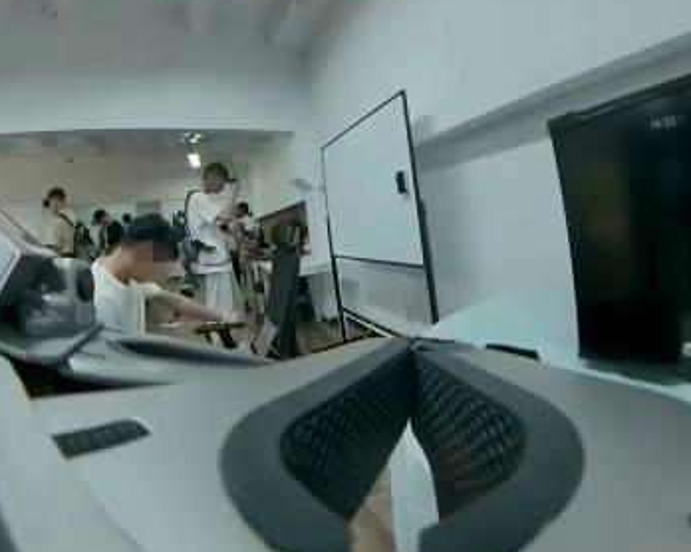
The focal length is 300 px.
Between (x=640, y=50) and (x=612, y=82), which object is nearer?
(x=640, y=50)

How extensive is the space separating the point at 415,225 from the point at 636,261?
3.580 feet

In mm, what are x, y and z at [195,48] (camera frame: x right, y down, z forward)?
(-1639, -2129, 2381)

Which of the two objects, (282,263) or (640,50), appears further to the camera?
(282,263)

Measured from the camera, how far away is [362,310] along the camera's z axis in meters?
2.964

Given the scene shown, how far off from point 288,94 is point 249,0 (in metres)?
1.043

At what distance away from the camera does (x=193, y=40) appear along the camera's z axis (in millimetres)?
2351

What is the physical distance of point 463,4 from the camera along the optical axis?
903 millimetres

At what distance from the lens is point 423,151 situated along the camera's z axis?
1.616 metres

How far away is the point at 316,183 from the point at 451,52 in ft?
6.943

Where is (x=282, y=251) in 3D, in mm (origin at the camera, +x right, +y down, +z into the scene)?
(-293, -110, 1430)

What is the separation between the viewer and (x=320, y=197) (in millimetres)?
3009

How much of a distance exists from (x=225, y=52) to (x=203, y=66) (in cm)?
27.8

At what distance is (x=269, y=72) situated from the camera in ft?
8.946

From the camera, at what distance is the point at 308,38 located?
2.533m

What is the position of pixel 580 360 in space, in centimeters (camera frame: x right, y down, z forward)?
(44.6, 19.6, 49.4)

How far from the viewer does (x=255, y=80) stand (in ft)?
8.836

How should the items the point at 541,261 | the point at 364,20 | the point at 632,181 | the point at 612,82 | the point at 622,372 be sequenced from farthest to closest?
the point at 364,20
the point at 541,261
the point at 612,82
the point at 622,372
the point at 632,181

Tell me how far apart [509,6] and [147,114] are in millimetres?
3053

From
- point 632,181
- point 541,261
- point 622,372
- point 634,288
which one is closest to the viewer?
point 632,181

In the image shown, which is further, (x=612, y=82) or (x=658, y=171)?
(x=612, y=82)

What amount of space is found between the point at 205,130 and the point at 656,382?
3.379m

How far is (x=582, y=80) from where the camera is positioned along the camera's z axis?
65.1cm
